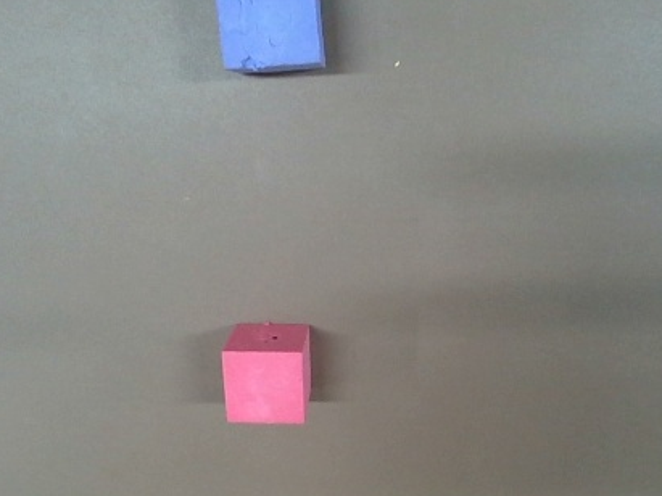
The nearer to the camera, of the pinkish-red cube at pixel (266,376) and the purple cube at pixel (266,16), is the purple cube.
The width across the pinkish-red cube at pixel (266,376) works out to 0.066 m.
